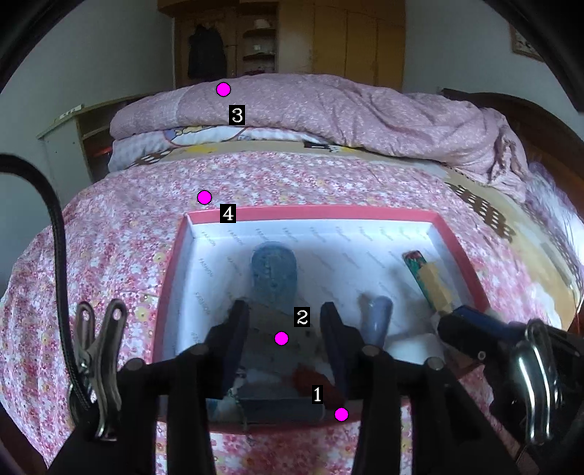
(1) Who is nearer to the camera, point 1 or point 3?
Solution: point 1
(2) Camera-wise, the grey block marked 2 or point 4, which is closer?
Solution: the grey block marked 2
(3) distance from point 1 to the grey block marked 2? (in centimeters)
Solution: about 6.6 cm
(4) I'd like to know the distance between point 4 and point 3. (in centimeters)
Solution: about 51.1 cm
